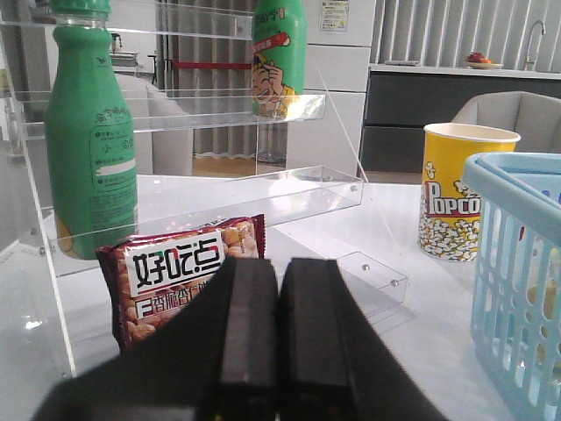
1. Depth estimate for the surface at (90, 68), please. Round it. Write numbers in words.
thirty-two centimetres
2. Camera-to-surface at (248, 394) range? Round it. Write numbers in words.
seven centimetres
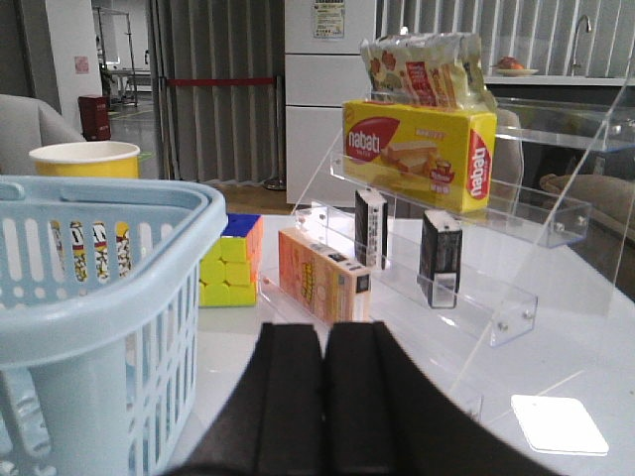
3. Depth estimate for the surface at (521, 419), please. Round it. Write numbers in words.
forty-one centimetres
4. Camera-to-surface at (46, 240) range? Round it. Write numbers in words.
forty-one centimetres
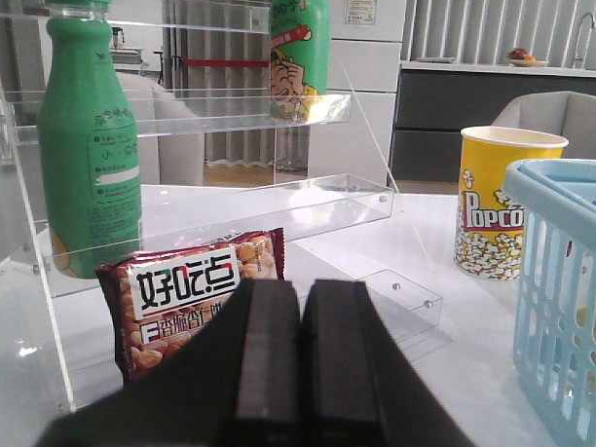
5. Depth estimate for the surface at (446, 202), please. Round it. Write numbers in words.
ninety-one centimetres
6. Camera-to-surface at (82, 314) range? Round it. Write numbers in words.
fifty centimetres
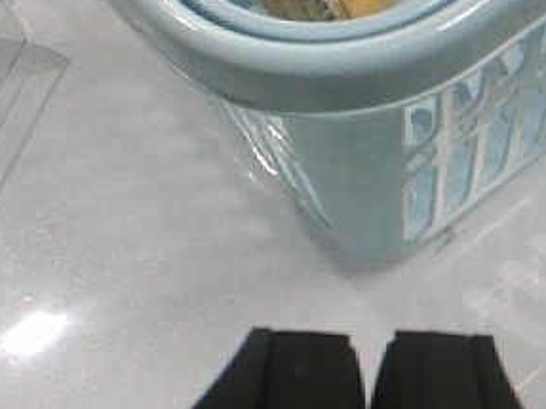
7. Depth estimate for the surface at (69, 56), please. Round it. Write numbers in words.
forty-seven centimetres
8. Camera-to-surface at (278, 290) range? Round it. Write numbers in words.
thirty-nine centimetres
